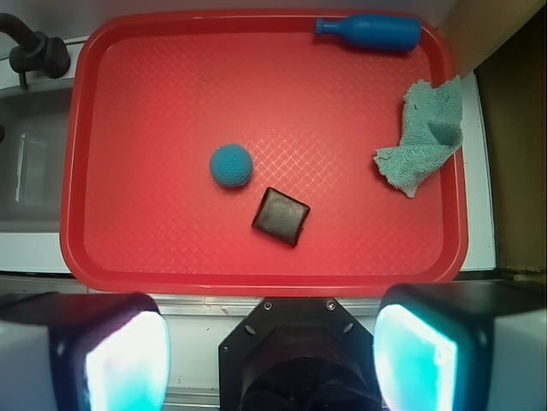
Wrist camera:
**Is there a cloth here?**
Yes, there is a teal cloth on the right.

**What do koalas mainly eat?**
Koalas mainly eat eucalyptus leaves.

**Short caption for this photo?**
Small items on a red tray

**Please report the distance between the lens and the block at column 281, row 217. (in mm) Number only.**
269

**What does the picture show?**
A robot gripper's view of a red tray holding a blue ball, a dark brown square item, a blue bottle and a teal cloth, beside a small sink.

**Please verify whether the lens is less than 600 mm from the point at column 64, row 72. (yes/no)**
Yes.

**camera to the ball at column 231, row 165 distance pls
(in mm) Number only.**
264

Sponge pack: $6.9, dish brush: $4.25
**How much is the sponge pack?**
The sponge pack costs $6.9.

